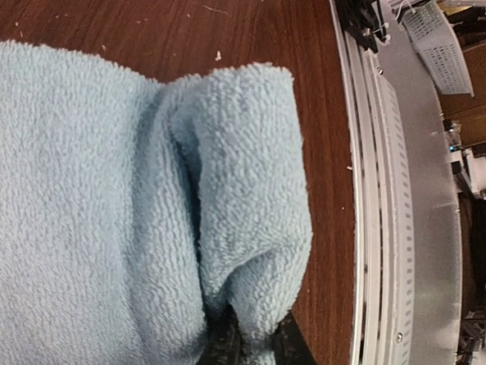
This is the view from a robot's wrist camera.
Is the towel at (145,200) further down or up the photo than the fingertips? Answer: up
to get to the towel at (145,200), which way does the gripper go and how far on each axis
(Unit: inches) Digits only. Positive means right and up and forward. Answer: (-1.3, +1.9, +0.2)
